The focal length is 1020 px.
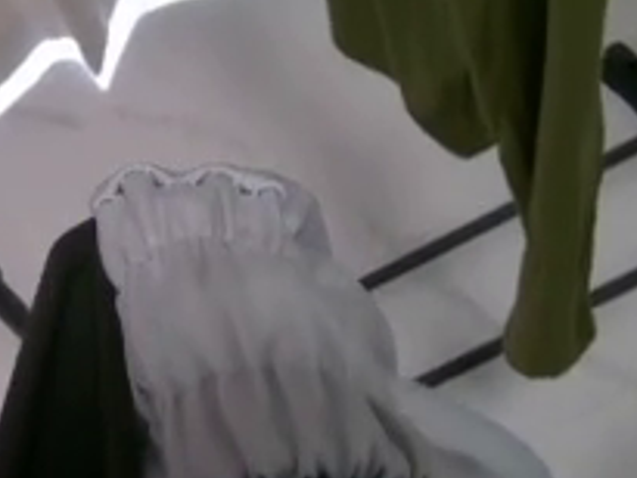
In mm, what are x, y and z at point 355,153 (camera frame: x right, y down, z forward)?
(40, -110, 1363)

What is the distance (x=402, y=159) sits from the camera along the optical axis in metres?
1.35

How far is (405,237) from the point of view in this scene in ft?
4.24

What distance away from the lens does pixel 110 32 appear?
4.961 ft

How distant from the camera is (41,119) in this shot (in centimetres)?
147.8

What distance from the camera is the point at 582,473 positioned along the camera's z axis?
1.13 metres

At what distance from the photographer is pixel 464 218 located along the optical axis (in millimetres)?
1294

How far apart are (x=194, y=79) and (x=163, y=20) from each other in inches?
5.21

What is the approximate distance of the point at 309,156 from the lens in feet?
4.50

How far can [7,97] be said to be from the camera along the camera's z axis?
4.948 ft

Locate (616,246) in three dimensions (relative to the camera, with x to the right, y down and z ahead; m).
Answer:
(0.320, 0.010, 1.250)

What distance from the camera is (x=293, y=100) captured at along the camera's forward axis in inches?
55.92

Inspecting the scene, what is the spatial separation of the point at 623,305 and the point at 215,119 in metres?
0.56

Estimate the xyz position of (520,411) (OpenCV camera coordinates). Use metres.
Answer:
(0.207, 0.187, 1.167)
